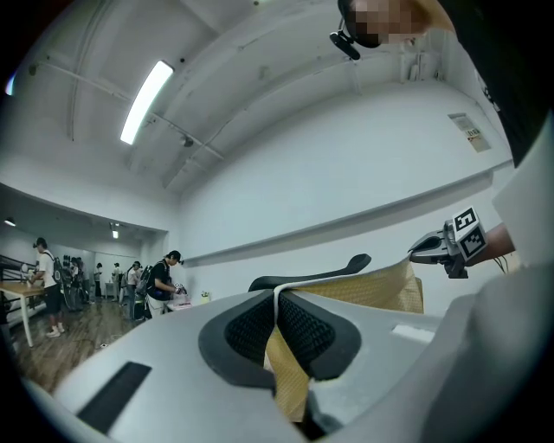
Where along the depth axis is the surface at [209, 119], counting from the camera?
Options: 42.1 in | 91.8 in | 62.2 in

62.2 in

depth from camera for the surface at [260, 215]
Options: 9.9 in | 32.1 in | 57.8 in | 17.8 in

57.8 in

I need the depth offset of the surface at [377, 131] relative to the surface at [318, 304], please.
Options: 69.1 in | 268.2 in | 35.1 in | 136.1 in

35.1 in

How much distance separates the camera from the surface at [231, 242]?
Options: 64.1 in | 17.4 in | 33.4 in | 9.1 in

64.1 in

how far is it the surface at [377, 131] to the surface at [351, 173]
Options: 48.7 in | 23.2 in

23.2 in

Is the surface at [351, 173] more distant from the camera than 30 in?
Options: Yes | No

Yes

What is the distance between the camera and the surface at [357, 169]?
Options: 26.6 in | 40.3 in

40.3 in

